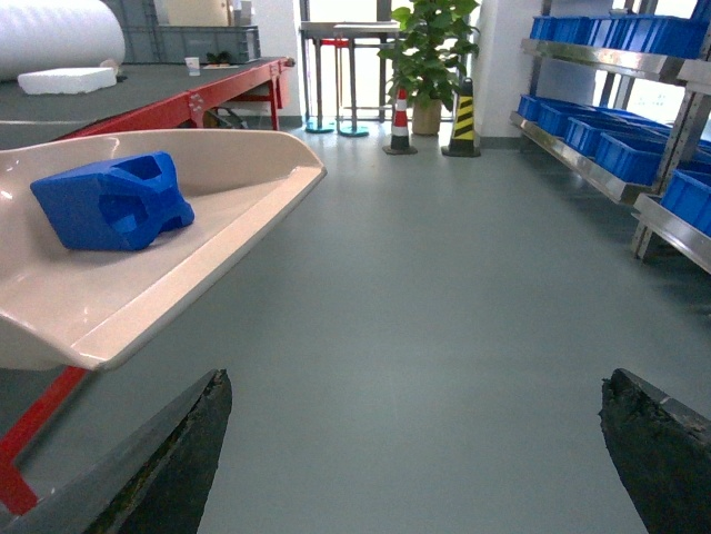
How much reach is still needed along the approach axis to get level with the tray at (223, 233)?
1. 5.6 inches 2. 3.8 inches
1. 5.6 inches
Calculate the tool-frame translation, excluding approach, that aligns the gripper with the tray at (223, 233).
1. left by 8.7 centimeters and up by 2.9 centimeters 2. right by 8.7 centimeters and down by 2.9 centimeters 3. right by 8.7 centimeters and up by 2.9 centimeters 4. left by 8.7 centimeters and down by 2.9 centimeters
4. left by 8.7 centimeters and down by 2.9 centimeters
